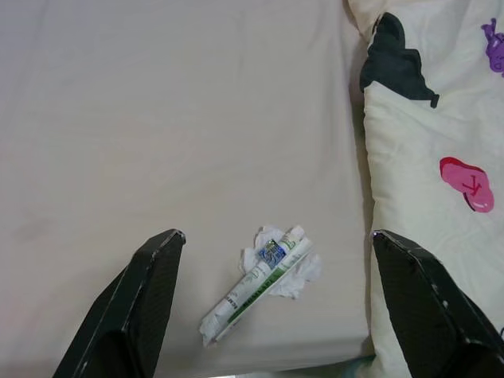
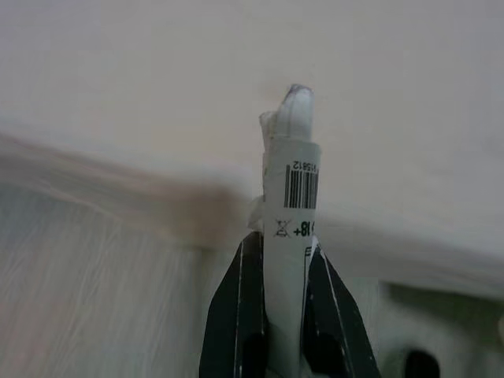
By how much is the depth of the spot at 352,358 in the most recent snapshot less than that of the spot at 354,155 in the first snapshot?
36.7 cm

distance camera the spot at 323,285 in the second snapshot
7.1 cm

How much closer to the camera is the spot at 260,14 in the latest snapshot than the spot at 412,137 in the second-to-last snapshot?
6.9 cm

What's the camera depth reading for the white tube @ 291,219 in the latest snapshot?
6.9 cm

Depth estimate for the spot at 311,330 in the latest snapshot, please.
6.7 cm

